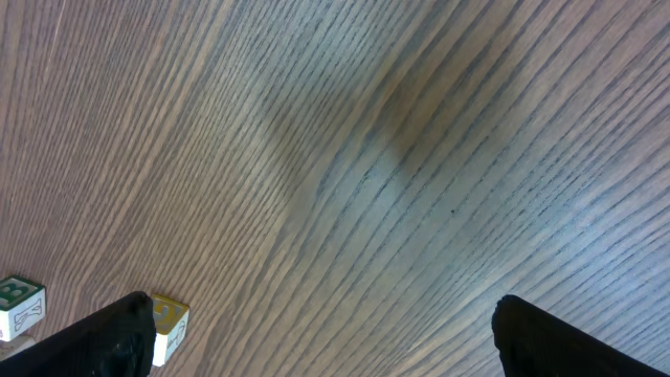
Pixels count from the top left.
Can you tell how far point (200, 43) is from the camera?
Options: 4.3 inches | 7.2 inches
7.2 inches
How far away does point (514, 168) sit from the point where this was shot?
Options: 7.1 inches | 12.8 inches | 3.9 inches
7.1 inches
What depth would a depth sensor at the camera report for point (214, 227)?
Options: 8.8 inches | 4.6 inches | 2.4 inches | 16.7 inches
8.8 inches
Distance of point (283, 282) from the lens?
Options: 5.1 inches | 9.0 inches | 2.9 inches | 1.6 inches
9.0 inches
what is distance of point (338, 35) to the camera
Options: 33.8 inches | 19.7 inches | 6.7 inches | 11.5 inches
6.7 inches
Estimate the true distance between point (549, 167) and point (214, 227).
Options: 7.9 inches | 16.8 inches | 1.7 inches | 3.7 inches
7.9 inches
